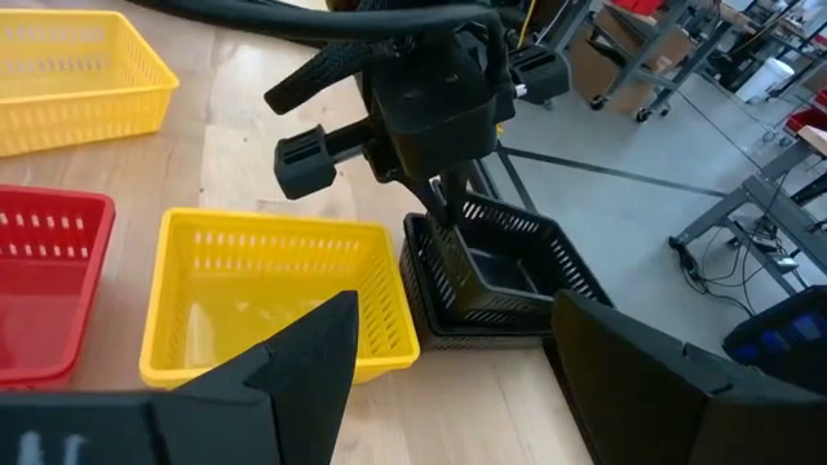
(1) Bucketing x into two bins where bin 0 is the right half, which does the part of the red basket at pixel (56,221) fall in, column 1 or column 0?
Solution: column 1
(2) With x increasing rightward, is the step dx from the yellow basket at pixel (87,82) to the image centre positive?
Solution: yes
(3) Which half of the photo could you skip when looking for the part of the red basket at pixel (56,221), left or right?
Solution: right
